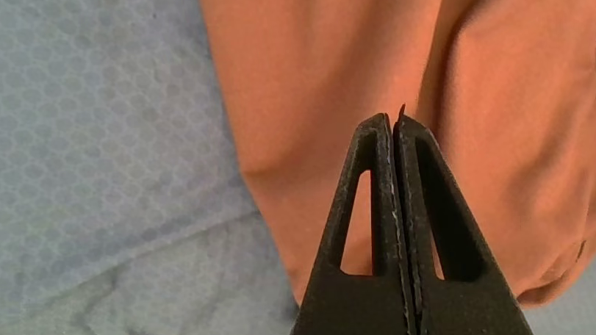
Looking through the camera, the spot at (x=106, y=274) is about 9.6 in away.
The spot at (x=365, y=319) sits 2.9 in from the camera.
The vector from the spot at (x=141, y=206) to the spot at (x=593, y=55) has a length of 10.6 in.
